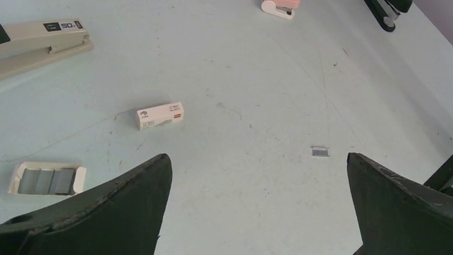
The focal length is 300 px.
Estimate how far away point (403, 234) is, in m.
0.091
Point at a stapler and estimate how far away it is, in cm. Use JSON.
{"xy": [5, 50], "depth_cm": 32.4}
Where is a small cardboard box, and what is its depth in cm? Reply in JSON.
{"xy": [153, 117], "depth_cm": 36.0}
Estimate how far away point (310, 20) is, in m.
0.582
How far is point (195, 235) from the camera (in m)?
0.345
